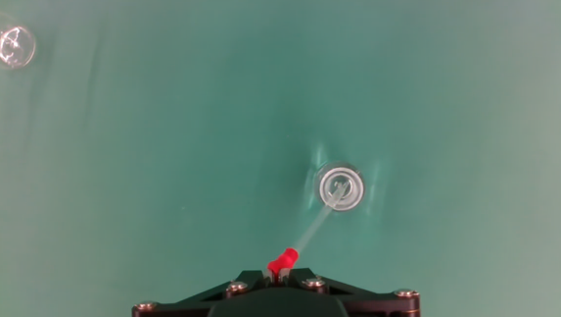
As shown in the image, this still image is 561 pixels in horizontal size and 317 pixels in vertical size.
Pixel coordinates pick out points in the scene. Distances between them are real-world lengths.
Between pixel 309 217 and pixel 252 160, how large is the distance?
0.083 meters

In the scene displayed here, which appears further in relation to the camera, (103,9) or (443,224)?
(103,9)

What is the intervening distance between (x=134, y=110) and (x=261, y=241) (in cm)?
19.1

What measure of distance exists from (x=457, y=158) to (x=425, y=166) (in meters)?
0.032

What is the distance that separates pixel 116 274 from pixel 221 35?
272 mm

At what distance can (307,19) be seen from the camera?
0.449m

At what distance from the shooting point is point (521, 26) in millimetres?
429

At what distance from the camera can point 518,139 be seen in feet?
1.405

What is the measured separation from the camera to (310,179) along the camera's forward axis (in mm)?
448

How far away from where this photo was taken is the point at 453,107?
434 mm

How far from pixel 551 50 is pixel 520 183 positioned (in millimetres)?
130

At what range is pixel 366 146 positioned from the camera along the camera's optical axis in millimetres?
442

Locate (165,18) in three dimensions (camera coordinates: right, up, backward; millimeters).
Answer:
(-119, 146, -463)

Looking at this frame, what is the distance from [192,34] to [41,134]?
0.637 feet

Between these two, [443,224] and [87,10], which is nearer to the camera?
[443,224]

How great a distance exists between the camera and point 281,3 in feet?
1.481

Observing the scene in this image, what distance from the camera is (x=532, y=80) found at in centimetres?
42.7

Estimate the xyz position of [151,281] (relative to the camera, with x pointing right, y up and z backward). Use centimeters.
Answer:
(-13.5, -12.8, -46.3)

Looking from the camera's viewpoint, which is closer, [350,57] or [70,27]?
[350,57]

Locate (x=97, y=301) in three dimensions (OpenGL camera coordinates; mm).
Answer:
(-194, -151, -469)

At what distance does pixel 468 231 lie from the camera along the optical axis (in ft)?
1.419
